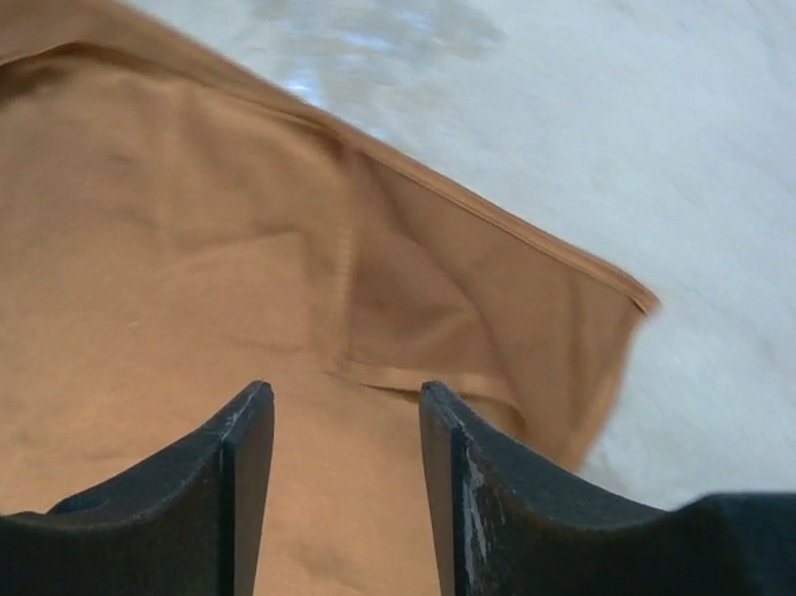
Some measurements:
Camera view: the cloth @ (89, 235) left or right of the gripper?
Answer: left
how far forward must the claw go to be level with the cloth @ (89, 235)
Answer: approx. 4.4 in
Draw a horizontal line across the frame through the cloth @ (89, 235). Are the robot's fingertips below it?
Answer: yes
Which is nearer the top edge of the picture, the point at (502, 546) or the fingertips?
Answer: the fingertips
